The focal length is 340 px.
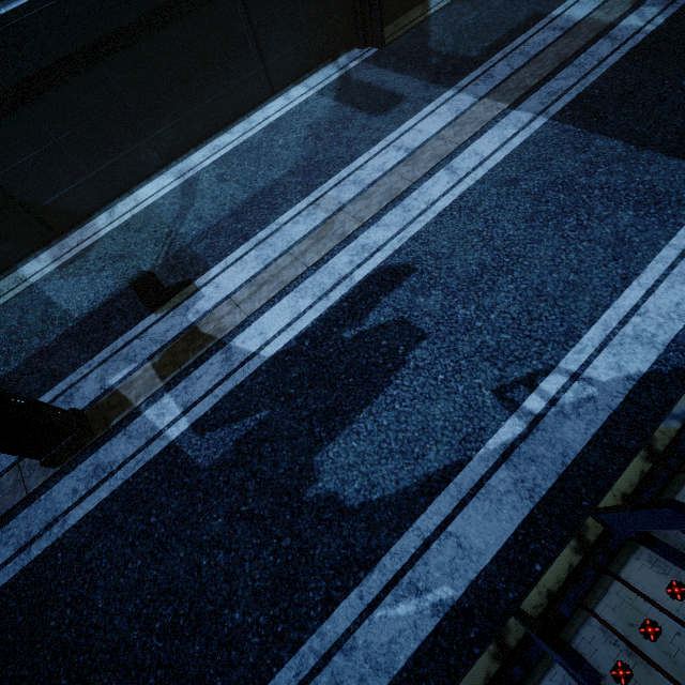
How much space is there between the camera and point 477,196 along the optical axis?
18.6ft

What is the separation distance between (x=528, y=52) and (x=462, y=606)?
10.2m

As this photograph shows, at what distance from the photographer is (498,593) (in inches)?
127

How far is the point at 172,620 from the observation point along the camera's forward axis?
3.61m

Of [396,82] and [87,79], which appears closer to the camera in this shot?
[87,79]

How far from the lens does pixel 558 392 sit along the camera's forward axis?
3.98 metres

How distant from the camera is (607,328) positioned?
4.23 metres

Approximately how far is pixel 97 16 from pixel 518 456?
920 cm

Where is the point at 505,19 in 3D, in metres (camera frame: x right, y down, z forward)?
(3.94, -7.80, 8.27)

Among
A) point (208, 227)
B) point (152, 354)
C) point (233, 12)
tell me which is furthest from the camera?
point (233, 12)

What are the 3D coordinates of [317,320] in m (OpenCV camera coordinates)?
(-0.37, -0.33, 5.09)

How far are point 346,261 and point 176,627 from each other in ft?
16.5

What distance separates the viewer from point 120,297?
6129mm

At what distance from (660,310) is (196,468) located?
6.10 meters

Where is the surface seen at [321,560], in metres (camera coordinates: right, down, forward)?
(-0.22, 2.30, 3.62)

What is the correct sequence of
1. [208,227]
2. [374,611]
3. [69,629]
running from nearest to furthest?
[374,611], [69,629], [208,227]

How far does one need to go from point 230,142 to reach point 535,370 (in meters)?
7.95

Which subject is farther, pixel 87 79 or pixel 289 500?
pixel 87 79

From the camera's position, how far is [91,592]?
153 inches

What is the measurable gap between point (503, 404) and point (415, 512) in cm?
160

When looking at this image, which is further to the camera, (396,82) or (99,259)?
(396,82)

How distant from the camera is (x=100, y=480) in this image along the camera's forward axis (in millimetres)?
4520

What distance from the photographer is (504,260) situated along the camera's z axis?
498 cm
